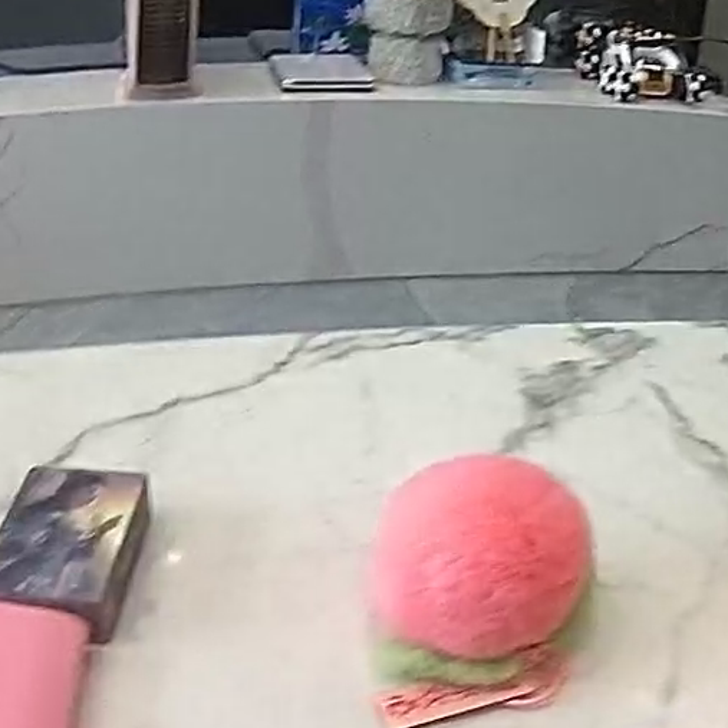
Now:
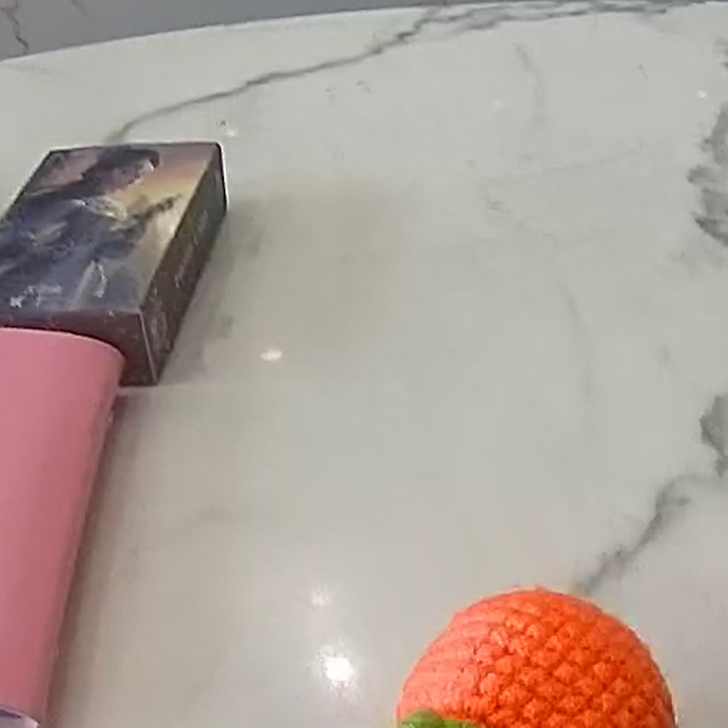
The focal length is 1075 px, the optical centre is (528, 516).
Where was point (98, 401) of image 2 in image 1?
[75, 654]
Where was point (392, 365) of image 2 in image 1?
[257, 638]
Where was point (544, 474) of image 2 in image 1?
[345, 712]
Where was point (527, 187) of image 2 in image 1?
[356, 506]
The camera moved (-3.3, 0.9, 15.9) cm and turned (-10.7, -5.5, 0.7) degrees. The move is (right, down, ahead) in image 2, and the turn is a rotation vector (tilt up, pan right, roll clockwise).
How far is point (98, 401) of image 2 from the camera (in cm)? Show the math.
Same point in image 1: (75, 654)
Lens distortion: too large to triangulate
Depth by eye ≈ 22.8 cm
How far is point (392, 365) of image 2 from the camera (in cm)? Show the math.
Same point in image 1: (257, 638)
Lens distortion: too large to triangulate
Depth by eye ≈ 26.6 cm
